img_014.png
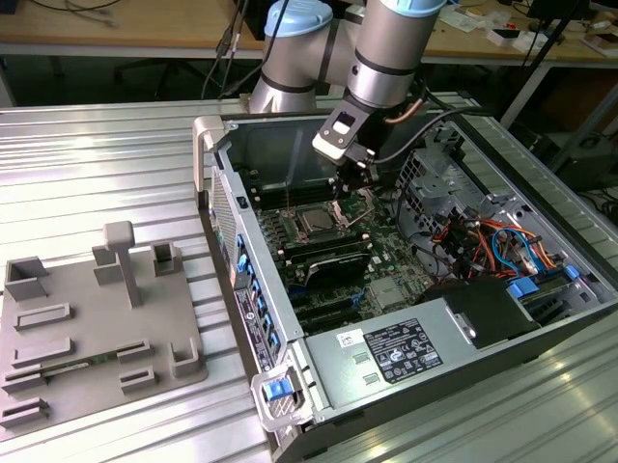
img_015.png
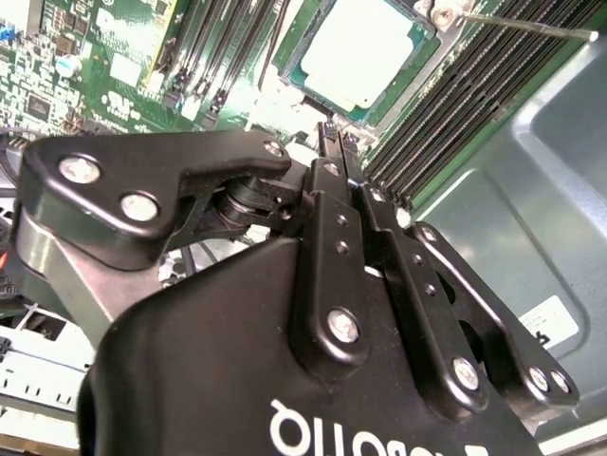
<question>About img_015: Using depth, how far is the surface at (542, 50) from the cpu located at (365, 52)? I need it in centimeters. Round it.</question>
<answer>9 cm</answer>
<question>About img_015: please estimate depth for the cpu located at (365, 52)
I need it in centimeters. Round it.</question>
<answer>18 cm</answer>
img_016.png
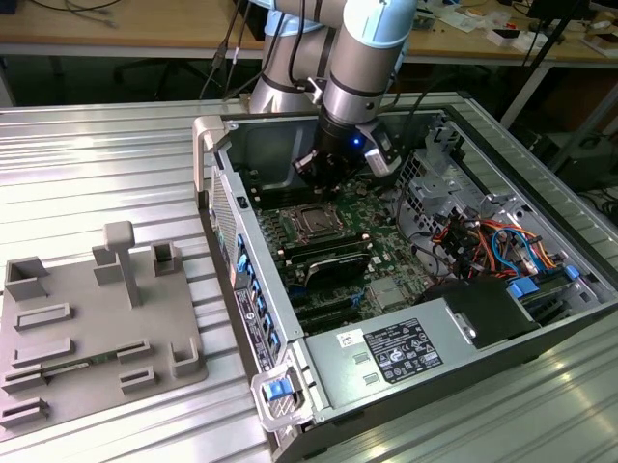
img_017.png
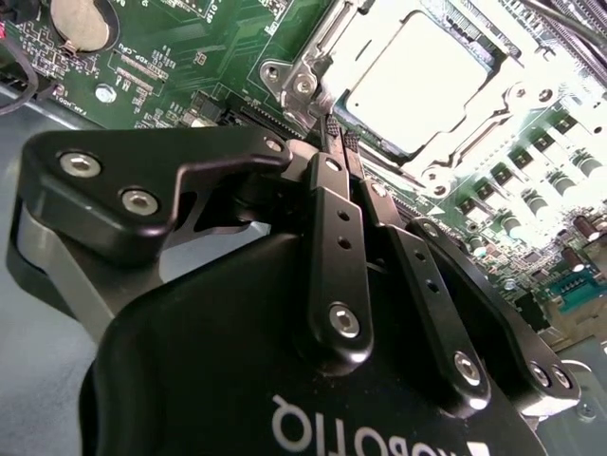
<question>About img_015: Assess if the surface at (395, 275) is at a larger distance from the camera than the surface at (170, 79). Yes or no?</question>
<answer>No</answer>
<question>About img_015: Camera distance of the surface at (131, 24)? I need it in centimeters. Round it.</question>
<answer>18 cm</answer>
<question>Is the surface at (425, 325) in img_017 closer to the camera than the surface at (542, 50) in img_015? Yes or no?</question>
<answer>Yes</answer>
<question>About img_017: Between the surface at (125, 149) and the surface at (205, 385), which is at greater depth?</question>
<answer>The surface at (125, 149)</answer>
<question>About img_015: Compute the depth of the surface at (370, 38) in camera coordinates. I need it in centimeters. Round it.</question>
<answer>17 cm</answer>
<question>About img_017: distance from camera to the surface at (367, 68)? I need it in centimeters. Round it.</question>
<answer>14 cm</answer>
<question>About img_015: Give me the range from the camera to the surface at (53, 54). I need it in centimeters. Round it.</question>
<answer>19 cm</answer>
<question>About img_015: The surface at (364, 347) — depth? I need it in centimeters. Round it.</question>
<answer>7 cm</answer>
